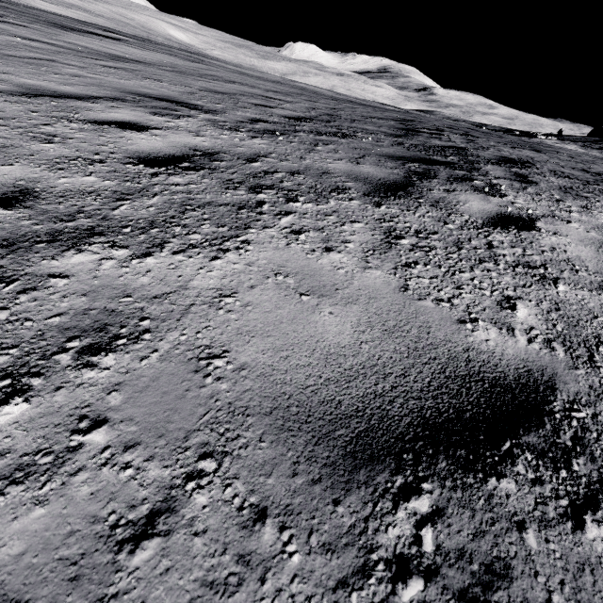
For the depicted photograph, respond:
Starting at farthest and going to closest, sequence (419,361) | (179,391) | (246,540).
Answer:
(419,361) → (179,391) → (246,540)

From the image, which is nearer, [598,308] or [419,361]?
[419,361]

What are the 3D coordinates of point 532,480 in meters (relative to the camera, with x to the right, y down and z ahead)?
(0.81, 0.63, 1.05)

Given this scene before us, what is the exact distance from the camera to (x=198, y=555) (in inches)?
29.6

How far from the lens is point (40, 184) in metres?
2.05

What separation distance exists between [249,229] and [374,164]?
248 cm

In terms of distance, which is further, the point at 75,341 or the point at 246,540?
the point at 75,341

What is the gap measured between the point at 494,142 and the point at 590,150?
31.4 m

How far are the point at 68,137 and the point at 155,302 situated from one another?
2487 millimetres

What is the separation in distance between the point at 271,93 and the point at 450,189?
315 inches

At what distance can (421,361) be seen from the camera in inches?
54.5

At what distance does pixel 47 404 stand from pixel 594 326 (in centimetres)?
270

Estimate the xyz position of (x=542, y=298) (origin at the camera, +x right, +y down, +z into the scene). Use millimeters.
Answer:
(1548, -21, 1938)

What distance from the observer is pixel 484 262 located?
2.17 m

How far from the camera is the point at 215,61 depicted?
54.5 ft

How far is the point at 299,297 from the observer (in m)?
1.58

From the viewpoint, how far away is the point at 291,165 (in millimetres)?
3277

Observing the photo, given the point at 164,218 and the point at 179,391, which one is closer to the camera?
the point at 179,391

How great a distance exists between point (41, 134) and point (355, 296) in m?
3.14

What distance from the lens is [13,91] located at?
132 inches

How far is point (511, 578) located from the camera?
2.71 ft

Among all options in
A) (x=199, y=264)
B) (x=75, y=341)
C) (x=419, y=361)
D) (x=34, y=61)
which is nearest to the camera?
(x=75, y=341)

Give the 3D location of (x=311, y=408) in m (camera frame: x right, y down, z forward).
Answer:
(0.04, 0.40, 1.13)
